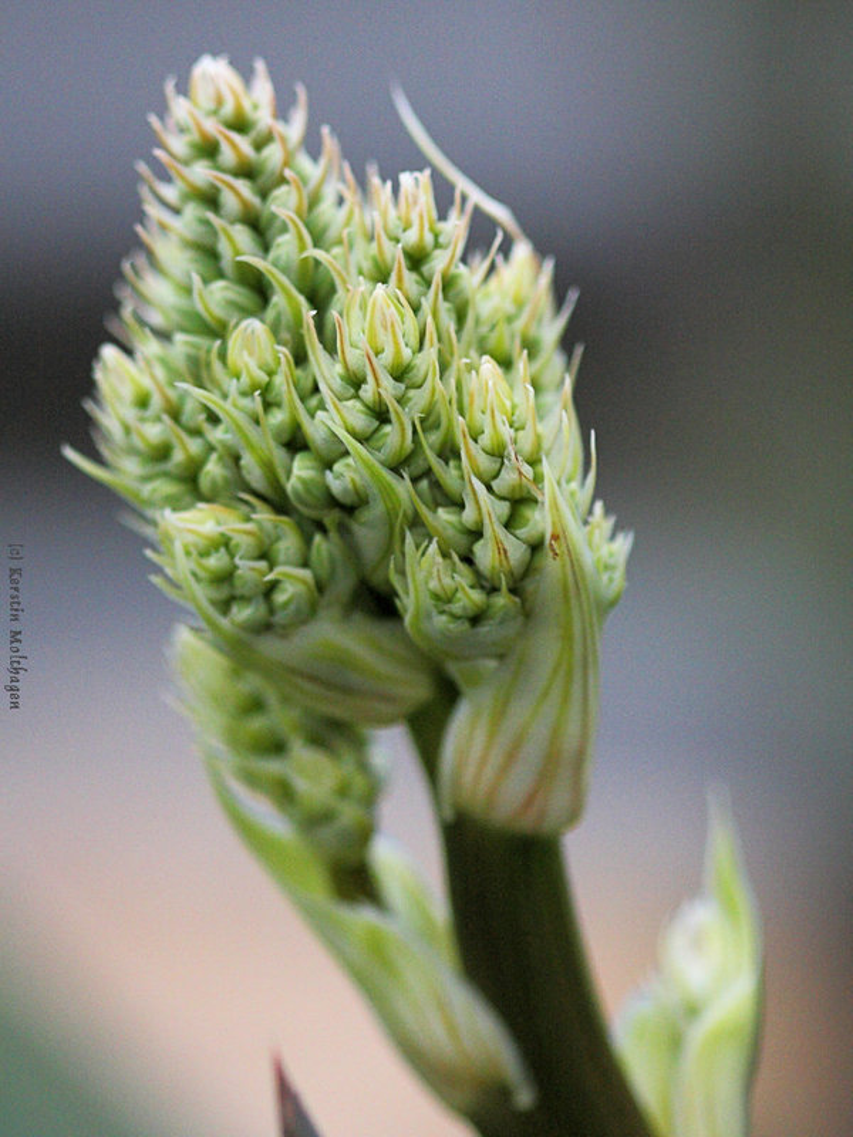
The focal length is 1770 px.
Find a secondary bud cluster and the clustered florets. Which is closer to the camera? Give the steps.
Secondary bud cluster: pixel (285, 751), depth ≈ 16.7 cm
Clustered florets: pixel (337, 394), depth ≈ 13.7 cm
Depths: 13.7 < 16.7
Answer: clustered florets
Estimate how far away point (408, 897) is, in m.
0.182
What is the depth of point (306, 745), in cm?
16.6
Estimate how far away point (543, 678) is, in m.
0.150
